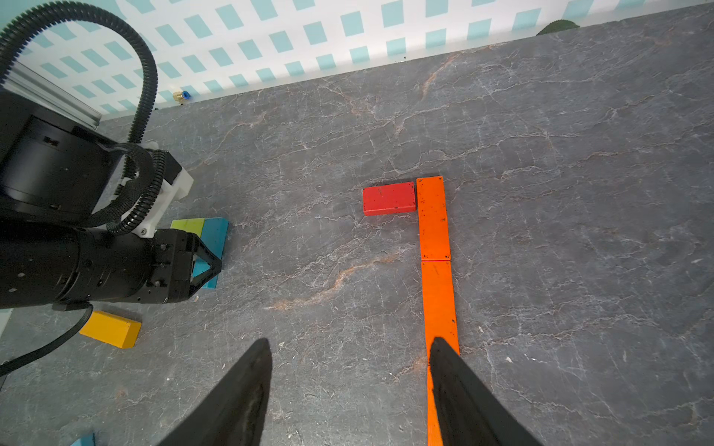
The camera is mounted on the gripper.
What's the camera depth reading for the orange bars at (432, 216)? A rough figure will do. Tell me briefly.
Roughly 270 mm from the viewpoint.
Looking at this photo, is the surface at (406, 410) farther from the camera than the surface at (62, 138)? Reply YES or NO.
YES
Which is closest to the camera between the surface at (78, 51) and the surface at (379, 277)? Answer in a sentence.
It's the surface at (379, 277).
What's the z-distance of the surface at (100, 264) from the camera? A rough figure will do. Tell me briefly.
Approximately 199 mm.
